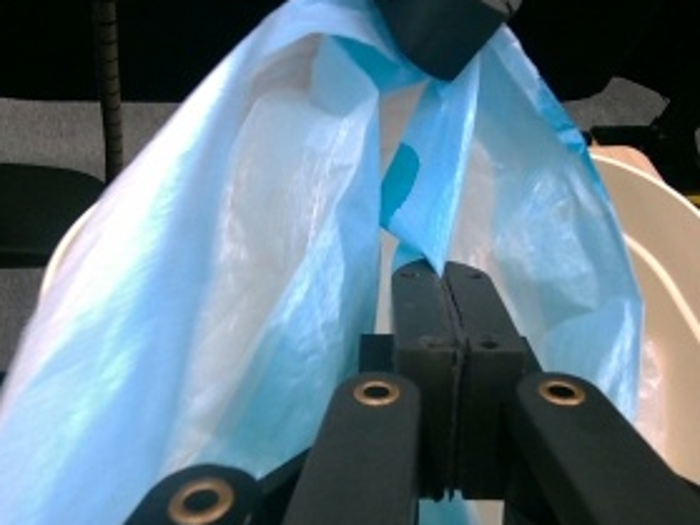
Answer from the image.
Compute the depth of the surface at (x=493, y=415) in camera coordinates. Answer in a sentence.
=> Measured from the camera, the surface at (x=493, y=415) is 3.1 inches away.
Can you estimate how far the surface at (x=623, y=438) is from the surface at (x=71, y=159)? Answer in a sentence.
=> The straight-line distance between the surface at (x=71, y=159) and the surface at (x=623, y=438) is 60.5 inches.
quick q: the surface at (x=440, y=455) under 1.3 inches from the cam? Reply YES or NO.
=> NO
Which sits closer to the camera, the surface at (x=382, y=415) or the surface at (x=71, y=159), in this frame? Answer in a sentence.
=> Looking at the surface at (x=382, y=415) and the surface at (x=71, y=159), the camera sits closer to the surface at (x=382, y=415).
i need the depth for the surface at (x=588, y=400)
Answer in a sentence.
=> The depth of the surface at (x=588, y=400) is 2.7 inches.
